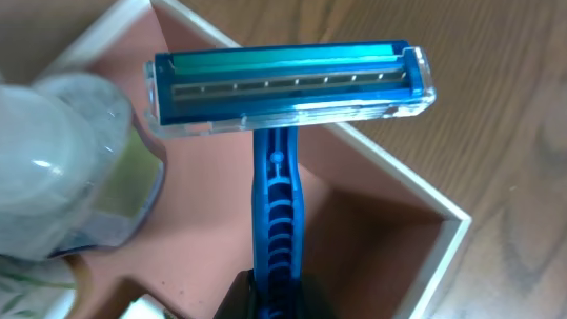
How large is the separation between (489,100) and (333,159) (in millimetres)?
171

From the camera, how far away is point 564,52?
0.302 m

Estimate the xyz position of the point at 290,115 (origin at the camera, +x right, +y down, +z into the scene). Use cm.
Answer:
(0.1, -0.9, 6.8)

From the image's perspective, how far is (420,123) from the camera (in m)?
0.268

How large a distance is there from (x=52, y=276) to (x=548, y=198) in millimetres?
335

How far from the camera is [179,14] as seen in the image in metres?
0.162

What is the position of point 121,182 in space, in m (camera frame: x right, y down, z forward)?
(-0.075, 0.011, 0.155)

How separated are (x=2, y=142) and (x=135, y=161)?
6.9 cm

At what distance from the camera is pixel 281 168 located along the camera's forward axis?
3.02 inches

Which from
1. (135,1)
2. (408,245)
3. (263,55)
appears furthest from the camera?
(408,245)

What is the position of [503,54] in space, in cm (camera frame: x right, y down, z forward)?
(18.3, -8.7, 29.3)

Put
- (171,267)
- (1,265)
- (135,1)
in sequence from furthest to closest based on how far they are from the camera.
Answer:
(171,267), (135,1), (1,265)

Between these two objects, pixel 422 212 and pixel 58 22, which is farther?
pixel 58 22

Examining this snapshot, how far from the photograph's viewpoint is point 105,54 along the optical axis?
16.8 centimetres

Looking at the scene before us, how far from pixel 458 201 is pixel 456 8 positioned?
165 millimetres

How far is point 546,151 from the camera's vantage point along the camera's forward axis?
0.909ft

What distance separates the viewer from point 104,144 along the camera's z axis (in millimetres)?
132

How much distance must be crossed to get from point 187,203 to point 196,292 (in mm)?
57

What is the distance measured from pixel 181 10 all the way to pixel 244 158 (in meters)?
0.108

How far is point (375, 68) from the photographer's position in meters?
0.071

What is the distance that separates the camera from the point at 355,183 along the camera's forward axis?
0.202 metres

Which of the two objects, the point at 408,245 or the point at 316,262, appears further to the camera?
the point at 316,262

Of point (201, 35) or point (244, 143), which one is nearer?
point (201, 35)
